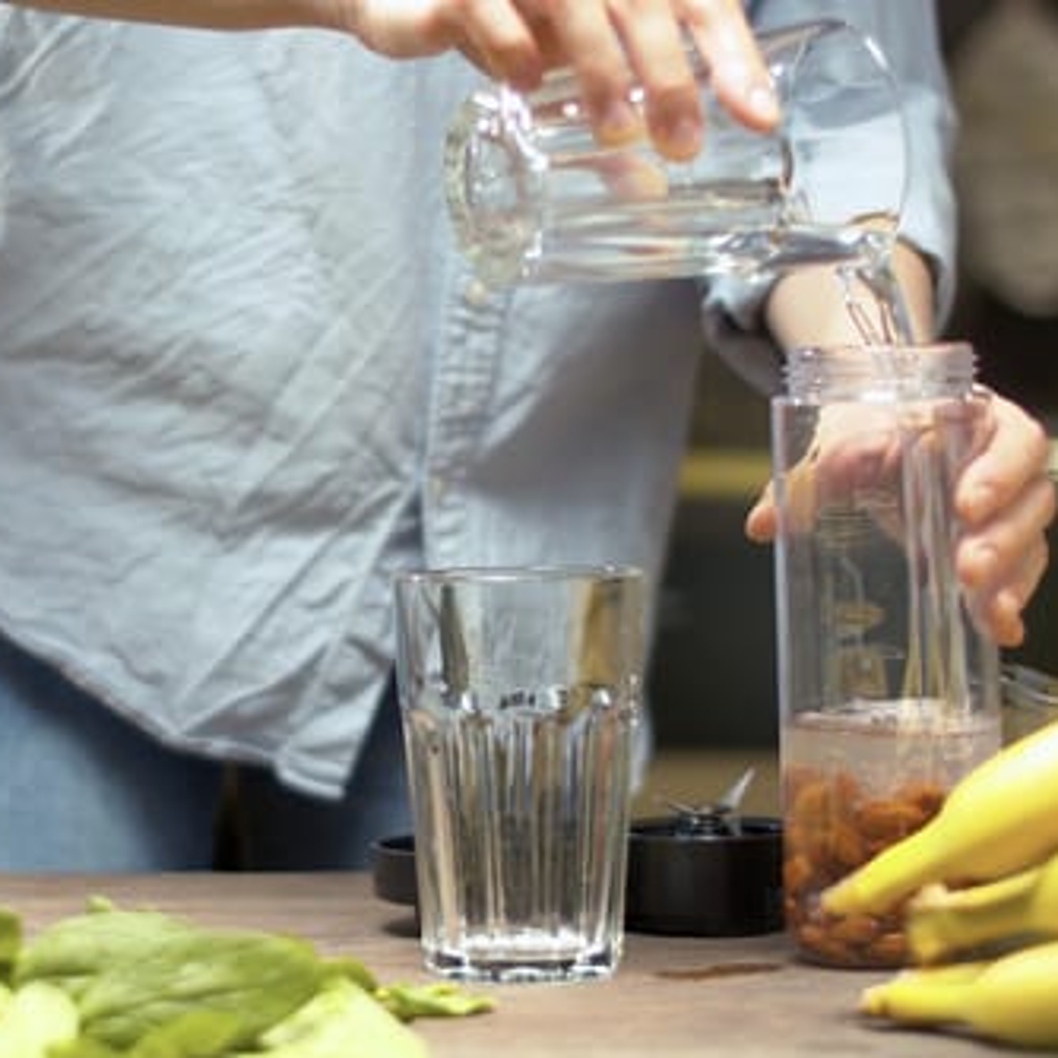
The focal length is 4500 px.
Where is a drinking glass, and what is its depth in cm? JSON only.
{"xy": [695, 201], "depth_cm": 151.8}
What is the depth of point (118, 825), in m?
1.804
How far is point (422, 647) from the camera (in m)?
1.430
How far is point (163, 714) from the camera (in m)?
1.802
